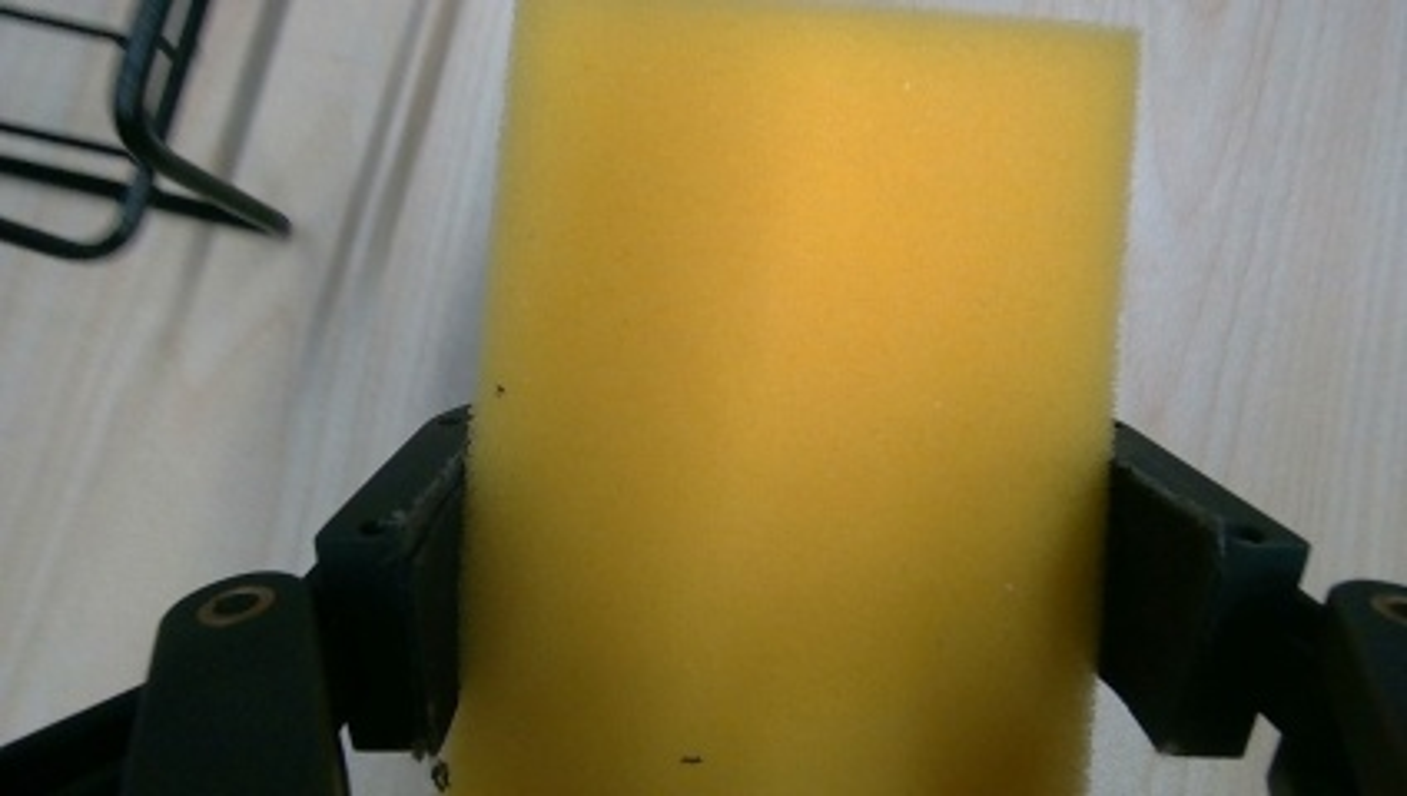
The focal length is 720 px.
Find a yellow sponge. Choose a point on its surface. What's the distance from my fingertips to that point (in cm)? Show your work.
Where the fingertips would meet: pixel (765, 446), depth: about 11.4 cm
Yellow sponge: pixel (794, 402), depth: about 7.0 cm
Ahead = object depth - fingertip depth = 7.0 - 11.4 = -4.4 cm
Right of the fingertips: about -0.1 cm
Down from the fingertips: about -0.7 cm
Total distance = sqrt(ahead^2 + right^2 + down^2) = sqrt((-4.4)^2 + (-0.1)^2 + (-0.7)^2) = 4.5 cm
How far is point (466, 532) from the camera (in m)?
0.077
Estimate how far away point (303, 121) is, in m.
0.144
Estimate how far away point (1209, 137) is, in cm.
14.4
